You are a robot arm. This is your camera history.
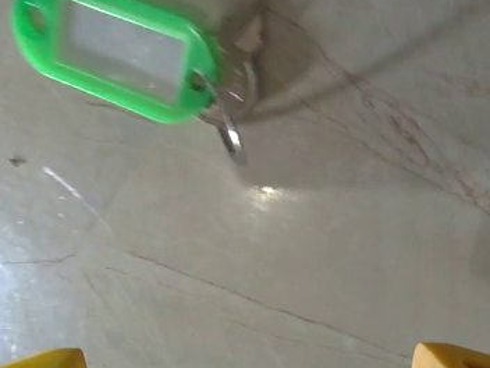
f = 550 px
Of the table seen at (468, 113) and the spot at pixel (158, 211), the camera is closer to the table seen at (468, 113).
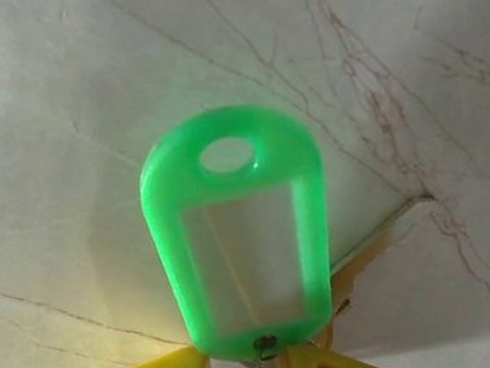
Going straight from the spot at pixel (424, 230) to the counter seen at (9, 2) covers 0.06 m.
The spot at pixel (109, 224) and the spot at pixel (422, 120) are 0.04 m apart.
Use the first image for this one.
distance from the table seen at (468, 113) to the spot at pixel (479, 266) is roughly 0.03 m
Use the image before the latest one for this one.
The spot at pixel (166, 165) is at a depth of 0.12 m.
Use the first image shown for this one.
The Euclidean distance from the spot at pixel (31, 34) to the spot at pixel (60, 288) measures 0.07 m.
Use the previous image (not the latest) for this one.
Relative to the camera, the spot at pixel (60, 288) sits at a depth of 0.15 m.
